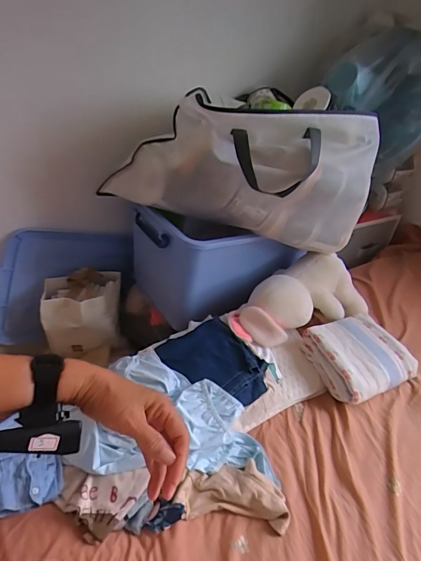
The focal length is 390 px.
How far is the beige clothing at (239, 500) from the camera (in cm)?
70.1
